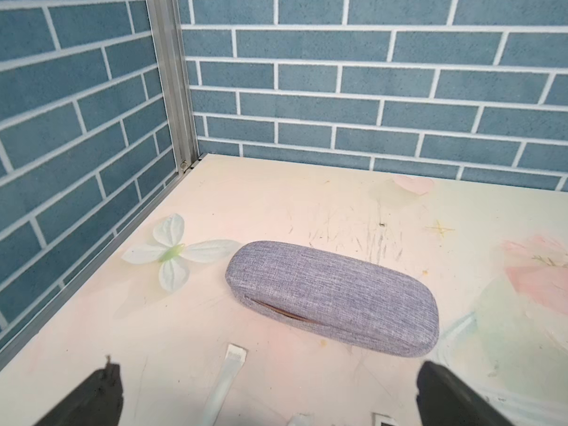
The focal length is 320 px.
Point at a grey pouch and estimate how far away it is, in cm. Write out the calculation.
Pixel: (336, 296)
Edges: (227, 268), (438, 324)
Apparent size = sqrt((438 - 227)^2 + (324 - 268)^2) = 218 px
Real size: about 15.8 cm
Depth = focal length * real size / apparent size = 320 * 15.8 / 218 = 23.2 cm
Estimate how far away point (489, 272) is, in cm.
29.3
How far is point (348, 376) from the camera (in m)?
0.217
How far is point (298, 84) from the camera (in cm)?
45.8
